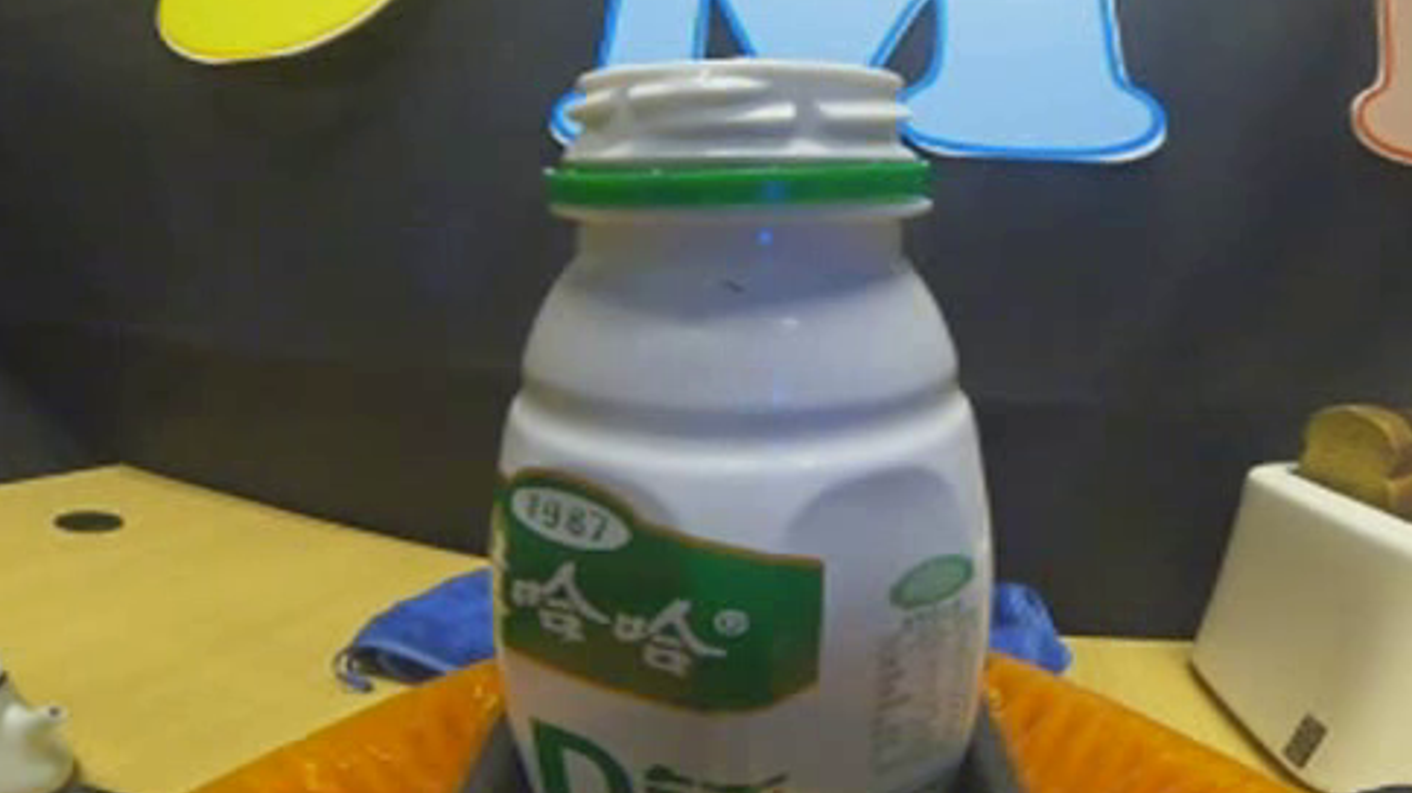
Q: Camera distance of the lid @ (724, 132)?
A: About 3.2 inches.
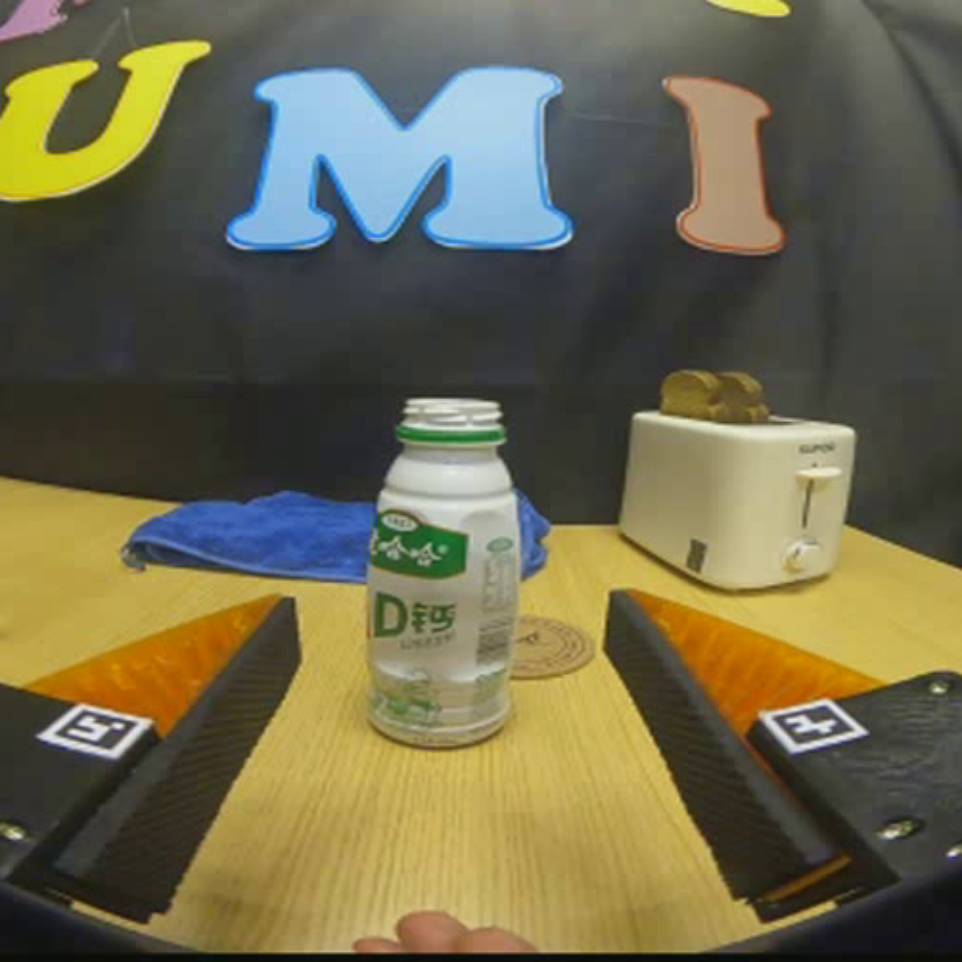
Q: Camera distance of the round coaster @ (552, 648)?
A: About 13.2 inches.
